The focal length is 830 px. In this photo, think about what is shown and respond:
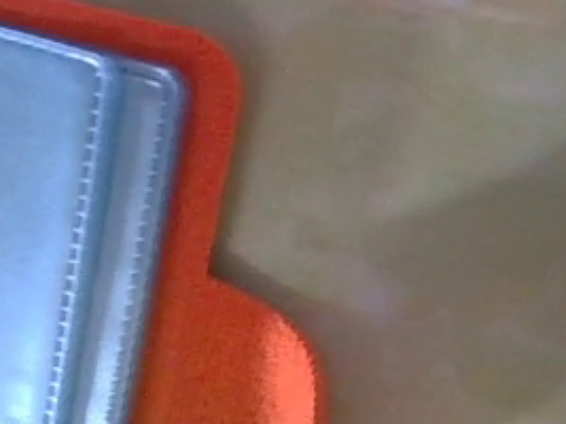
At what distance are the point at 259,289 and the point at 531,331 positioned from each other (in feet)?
0.114

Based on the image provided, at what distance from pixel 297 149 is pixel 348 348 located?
1.05 inches

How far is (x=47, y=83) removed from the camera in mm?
104

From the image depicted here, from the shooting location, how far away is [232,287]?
10.9 centimetres

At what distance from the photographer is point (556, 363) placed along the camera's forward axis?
4.02 inches

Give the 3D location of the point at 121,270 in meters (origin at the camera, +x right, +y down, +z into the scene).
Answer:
(-0.021, 0.008, 0.109)

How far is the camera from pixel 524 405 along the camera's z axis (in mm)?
104

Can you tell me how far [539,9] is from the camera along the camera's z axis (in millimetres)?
94

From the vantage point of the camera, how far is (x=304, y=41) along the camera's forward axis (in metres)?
0.101

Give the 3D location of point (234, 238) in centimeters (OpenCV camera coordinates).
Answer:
(-0.6, 0.3, 10.8)

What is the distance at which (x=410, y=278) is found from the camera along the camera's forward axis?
10.4 cm

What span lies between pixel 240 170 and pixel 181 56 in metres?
0.016

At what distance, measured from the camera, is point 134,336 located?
0.364 ft

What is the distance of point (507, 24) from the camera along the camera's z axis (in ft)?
0.312

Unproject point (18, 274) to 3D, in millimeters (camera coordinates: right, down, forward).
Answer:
(-35, 8, 110)

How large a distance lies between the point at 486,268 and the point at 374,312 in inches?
0.60

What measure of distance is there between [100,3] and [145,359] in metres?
0.047
